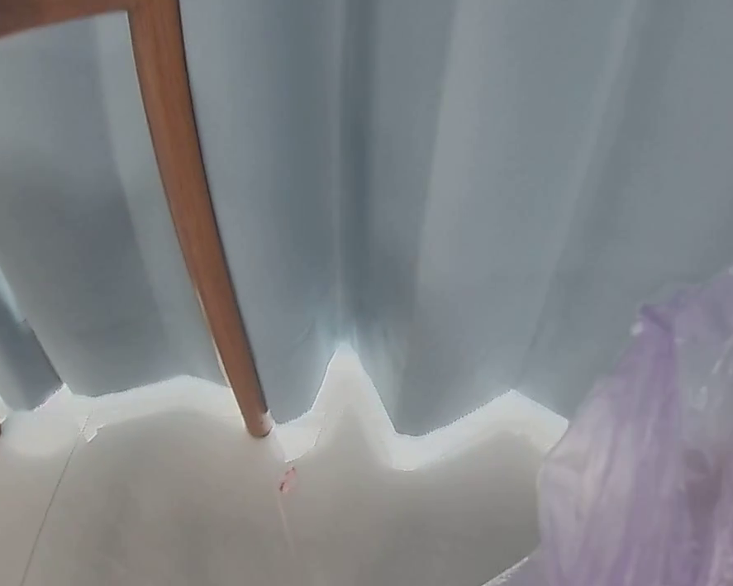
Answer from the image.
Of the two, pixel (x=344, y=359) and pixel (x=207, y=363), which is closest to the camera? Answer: pixel (x=207, y=363)
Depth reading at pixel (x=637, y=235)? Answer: 29.4 cm
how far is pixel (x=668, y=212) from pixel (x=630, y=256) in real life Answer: 4.8 cm
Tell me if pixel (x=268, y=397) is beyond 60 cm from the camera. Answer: nope
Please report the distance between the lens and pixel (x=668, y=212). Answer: 27.0 cm
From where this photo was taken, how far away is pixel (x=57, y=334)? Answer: 37.1 cm
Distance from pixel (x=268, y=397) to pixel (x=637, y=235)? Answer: 32.7 cm
